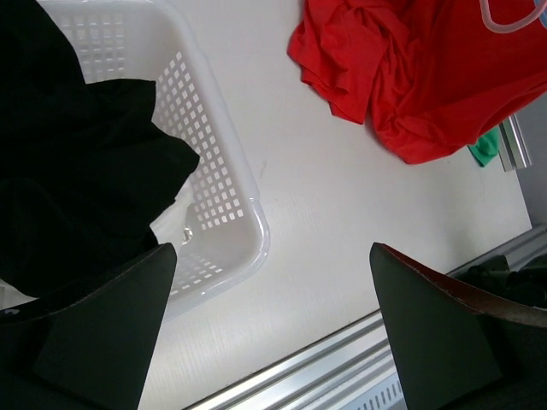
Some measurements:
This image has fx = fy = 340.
The lateral offset of the white basket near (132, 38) from the gripper fingertips is 13.1 centimeters left.
Right now, the black garment near (90, 171) is 15.6 centimeters from the gripper tips.
Looking down the gripper's axis, the fingertips are behind the white basket by 23.5 centimeters.
